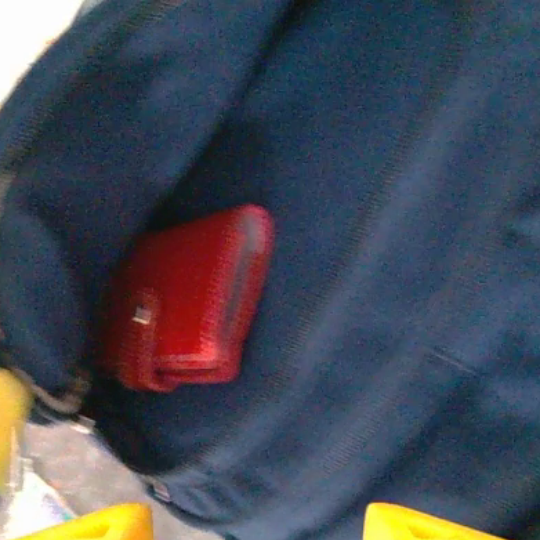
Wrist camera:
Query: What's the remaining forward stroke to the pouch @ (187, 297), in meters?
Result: 0.155 meters
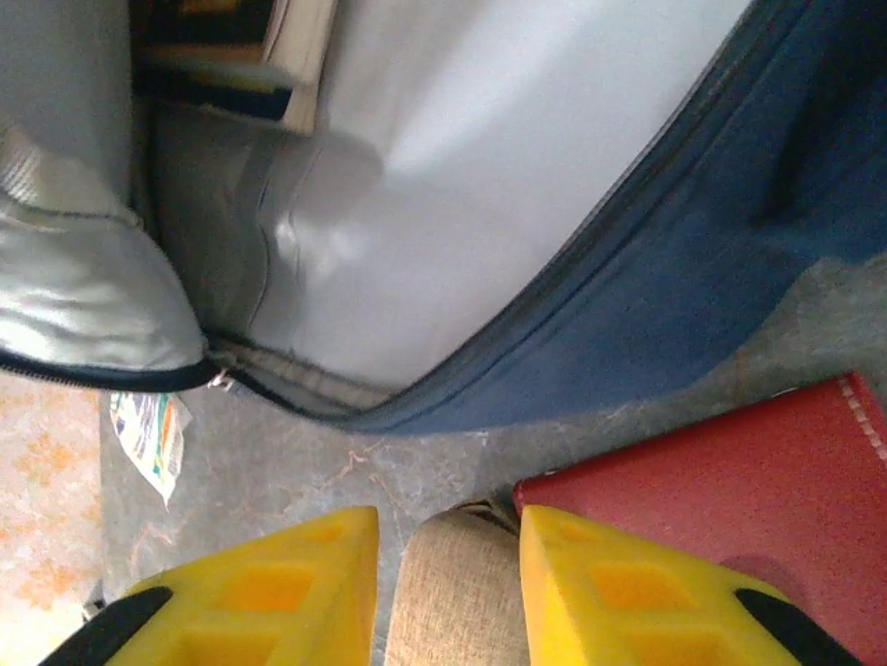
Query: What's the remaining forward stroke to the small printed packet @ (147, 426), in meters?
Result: 0.299 meters
